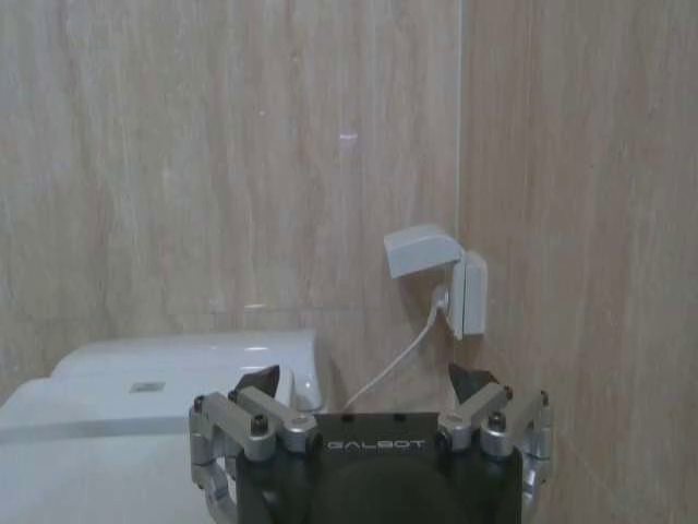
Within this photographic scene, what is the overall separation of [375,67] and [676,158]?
49.6 cm

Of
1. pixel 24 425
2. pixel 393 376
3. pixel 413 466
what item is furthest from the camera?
pixel 393 376

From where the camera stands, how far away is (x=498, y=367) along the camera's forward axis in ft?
1.696

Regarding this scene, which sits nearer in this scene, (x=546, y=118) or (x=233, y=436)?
(x=233, y=436)

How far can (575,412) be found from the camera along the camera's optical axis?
34.5 cm

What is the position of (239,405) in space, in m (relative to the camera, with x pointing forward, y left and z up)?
(0.150, 0.048, -0.044)

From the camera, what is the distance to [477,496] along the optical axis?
11.9 cm

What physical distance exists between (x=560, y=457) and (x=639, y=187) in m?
0.222

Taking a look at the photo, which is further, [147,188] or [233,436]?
[147,188]

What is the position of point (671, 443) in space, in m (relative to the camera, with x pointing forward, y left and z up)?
(0.243, -0.223, -0.092)

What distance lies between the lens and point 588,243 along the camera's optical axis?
0.323 m

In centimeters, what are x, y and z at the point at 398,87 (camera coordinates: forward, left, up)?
(65.2, -8.7, 24.8)

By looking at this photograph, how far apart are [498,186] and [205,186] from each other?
1.683 ft

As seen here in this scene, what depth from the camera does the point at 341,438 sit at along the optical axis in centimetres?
13.7

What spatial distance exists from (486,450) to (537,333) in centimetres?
32.4

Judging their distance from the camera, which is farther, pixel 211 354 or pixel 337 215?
pixel 337 215

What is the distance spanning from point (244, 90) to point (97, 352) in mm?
412

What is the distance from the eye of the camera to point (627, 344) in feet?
0.916

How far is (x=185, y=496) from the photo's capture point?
0.347 metres

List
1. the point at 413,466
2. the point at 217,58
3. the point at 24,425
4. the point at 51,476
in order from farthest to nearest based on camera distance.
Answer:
the point at 217,58 → the point at 24,425 → the point at 51,476 → the point at 413,466

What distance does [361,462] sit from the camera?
0.126m

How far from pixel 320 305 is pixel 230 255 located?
18.8 centimetres

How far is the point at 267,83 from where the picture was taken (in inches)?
25.26
